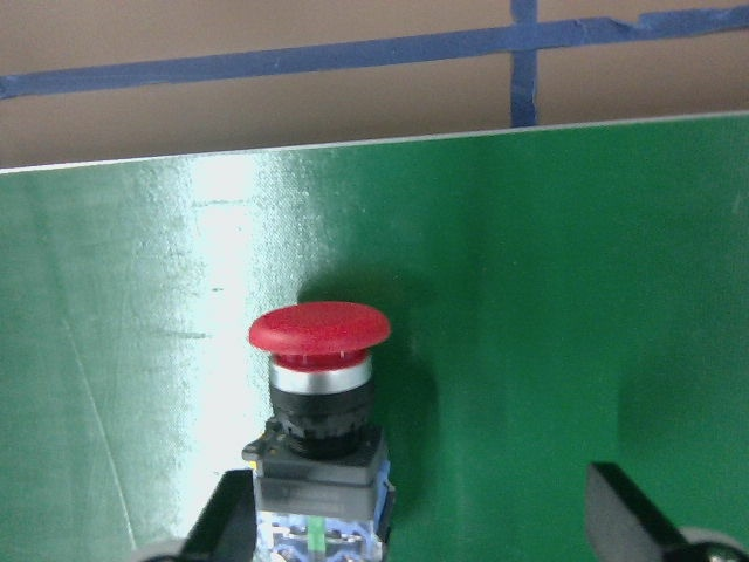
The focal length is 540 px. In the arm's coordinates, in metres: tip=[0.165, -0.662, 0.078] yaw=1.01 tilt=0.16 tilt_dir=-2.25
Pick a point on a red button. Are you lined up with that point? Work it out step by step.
Red button: pixel (308, 328)
Going straight down, the gripper lands at: (419, 462)
Error right in the image ≈ -0.027 m
Error up in the image ≈ 0.047 m
Image right, in the arm's axes = (cos(yaw), sin(yaw)) = (cos(1.01), sin(1.01)) = (0.532, 0.847)
Image up, in the arm's axes = (-sin(yaw), cos(yaw)) = (-0.847, 0.532)
Move = error right * image right + error up * image up = -0.027 * (0.532, 0.847) + 0.047 * (-0.847, 0.532) = (-0.054, 0.002) m
Target = tip + move = (0.165, -0.662) + (-0.054, 0.002) = (0.111, -0.660) m
Length of the move = sqrt((-0.054)^2 + 0.002^2) = 0.054 m
Lined up (within 0.02 m)? 0.054 >= 0.02, so no
